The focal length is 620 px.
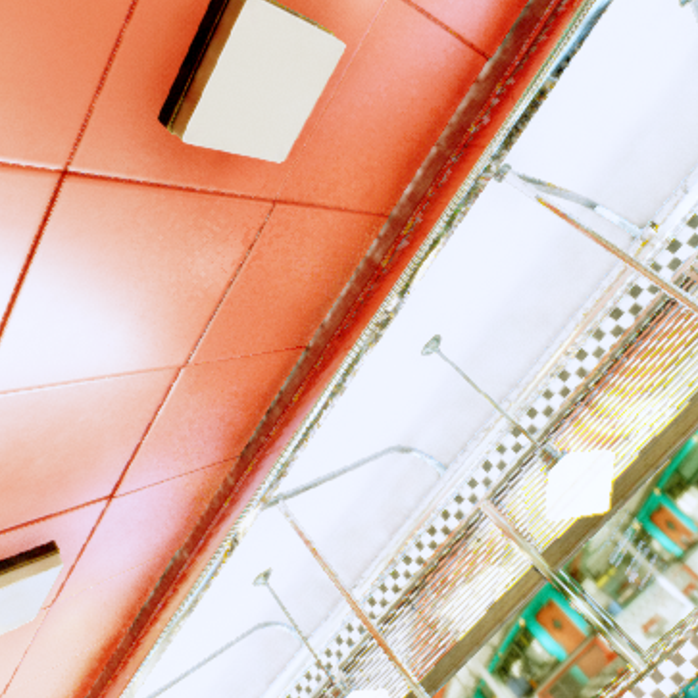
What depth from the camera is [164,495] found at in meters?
2.68

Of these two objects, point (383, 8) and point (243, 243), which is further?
point (243, 243)

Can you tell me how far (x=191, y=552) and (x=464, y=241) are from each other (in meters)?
2.01

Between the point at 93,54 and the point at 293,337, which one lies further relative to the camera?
the point at 293,337

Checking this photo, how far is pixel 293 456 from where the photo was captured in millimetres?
2796

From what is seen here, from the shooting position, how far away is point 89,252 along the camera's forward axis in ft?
4.75

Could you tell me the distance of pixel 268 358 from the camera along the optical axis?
8.10 ft

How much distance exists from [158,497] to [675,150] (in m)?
3.16

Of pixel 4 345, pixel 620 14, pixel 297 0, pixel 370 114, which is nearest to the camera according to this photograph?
pixel 297 0

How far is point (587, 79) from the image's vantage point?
2.38 m

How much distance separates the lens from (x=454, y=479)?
435 cm

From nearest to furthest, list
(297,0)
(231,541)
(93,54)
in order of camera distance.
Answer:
(93,54) → (297,0) → (231,541)

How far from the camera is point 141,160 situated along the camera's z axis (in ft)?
4.45

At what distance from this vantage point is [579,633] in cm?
416

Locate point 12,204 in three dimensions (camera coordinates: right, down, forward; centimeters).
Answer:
(-70, -30, 122)

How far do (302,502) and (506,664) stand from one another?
189cm

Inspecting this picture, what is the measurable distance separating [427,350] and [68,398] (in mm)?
1938

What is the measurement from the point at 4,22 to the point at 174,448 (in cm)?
176

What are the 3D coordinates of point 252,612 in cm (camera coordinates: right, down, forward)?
(-71, 185, 479)

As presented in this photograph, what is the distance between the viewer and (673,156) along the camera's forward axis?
333cm

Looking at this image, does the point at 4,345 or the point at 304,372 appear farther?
the point at 304,372

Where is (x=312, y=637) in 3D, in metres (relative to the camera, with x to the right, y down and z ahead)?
(-0.30, 2.20, 5.24)

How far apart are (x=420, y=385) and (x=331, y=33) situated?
8.44 feet
